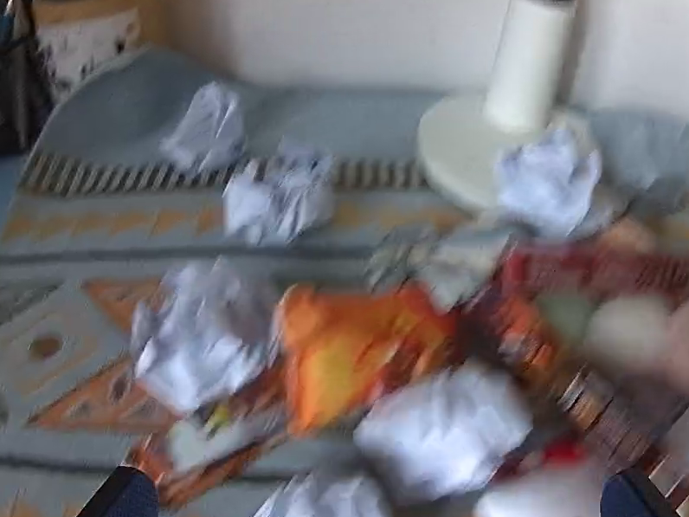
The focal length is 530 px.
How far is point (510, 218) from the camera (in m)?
0.271
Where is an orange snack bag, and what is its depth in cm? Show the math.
Pixel: (349, 347)
Opposite edges: (286, 361), (453, 342)
Apparent size = sqrt((453 - 286)^2 + (361 - 342)^2) = 168 px
True size ≈ 6.9 cm
Distance = focal length * true size / apparent size = 530 * 6.9 / 168 = 21.8 cm
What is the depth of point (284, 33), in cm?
38.9
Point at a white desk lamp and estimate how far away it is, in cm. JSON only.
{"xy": [465, 132], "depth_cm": 36.7}
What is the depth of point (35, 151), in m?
0.302
